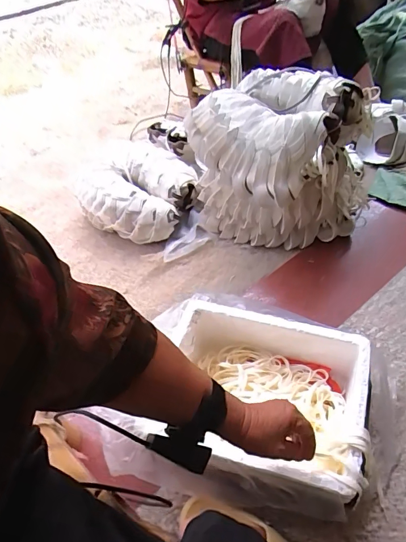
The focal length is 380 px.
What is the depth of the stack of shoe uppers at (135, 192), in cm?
122.3
